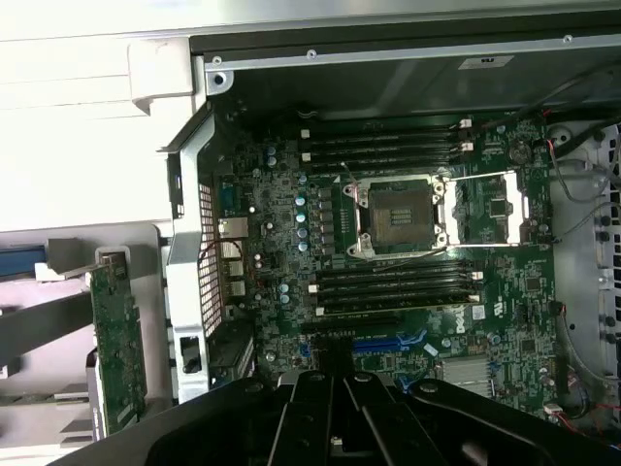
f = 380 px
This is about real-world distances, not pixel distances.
> dist pixel (56, 224) to pixel (124, 378)? Reply in plain English.
167 mm or so.
> Pixel (428, 374) closer than pixel (170, 106)? Reply YES or NO.
NO
> depth of pixel (56, 224)
Reply in plain English.
Depth: 369 mm.
> Is distance camera to pixel (348, 85) smaller than 100 mm? Reply YES or NO.
NO
> If you stretched a string from pixel (567, 318) straight to pixel (348, 85), how long would it be? Reply in plain English.
Straight line: 312 mm.
